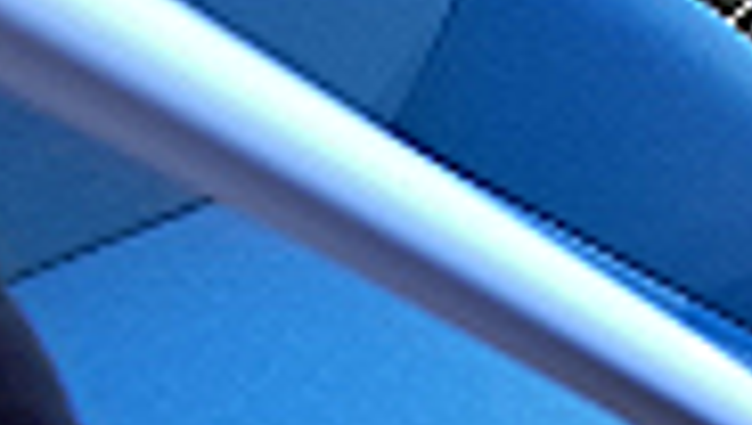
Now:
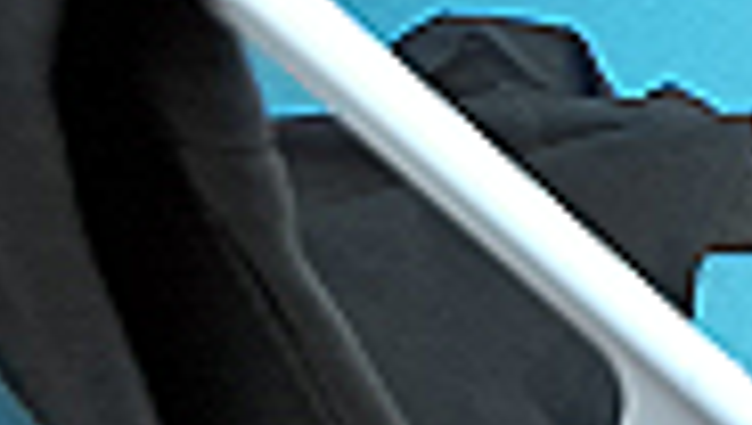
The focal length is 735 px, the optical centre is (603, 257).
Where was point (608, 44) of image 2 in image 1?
out of view
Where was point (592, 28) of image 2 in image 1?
out of view
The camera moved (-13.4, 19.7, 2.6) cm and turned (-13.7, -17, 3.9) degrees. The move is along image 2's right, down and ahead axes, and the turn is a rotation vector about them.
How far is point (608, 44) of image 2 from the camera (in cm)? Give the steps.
Match in image 1: out of view, so can't triangulate
Depth ≈ 58.6 cm
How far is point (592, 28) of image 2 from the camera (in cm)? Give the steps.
Match in image 1: out of view, so can't triangulate
Depth ≈ 59.0 cm
